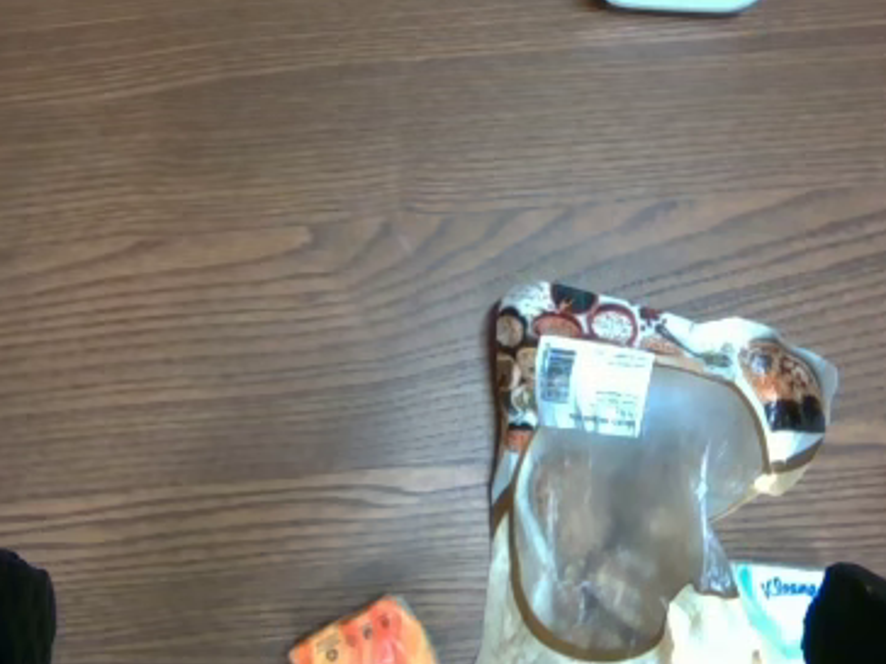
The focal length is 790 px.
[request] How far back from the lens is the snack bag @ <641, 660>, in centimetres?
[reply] roughly 30.8 centimetres
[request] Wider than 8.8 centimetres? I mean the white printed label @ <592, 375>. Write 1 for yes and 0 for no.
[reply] 0
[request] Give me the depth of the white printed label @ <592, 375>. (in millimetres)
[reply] roughly 325 millimetres
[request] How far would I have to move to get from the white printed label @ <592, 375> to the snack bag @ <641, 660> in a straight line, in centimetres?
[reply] roughly 11.3 centimetres
